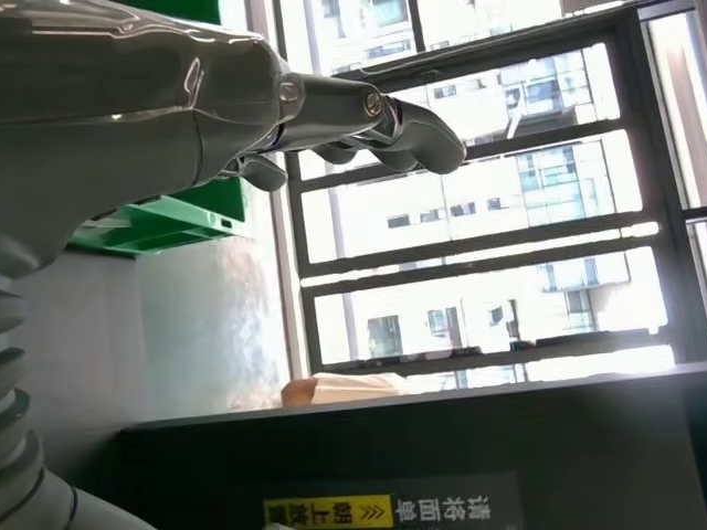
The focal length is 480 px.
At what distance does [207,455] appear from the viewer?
0.32 m

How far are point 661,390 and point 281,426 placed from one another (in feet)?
0.73

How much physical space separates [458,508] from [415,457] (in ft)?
0.12

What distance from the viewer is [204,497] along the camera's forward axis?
0.32m

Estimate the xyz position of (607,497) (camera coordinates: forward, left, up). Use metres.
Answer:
(0.261, -0.138, -0.127)

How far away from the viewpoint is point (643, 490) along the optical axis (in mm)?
257

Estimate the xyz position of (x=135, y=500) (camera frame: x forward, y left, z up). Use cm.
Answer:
(32.3, 15.1, -16.3)

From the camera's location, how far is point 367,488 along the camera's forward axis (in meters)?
0.29

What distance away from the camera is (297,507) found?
0.30m

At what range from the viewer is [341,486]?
0.976 feet

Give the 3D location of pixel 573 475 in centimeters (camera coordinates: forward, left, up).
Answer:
(26.6, -12.3, -11.7)

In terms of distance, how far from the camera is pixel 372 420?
0.30m

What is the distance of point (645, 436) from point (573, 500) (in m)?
0.05

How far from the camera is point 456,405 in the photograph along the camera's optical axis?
28.6 cm

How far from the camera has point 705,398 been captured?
25.6cm
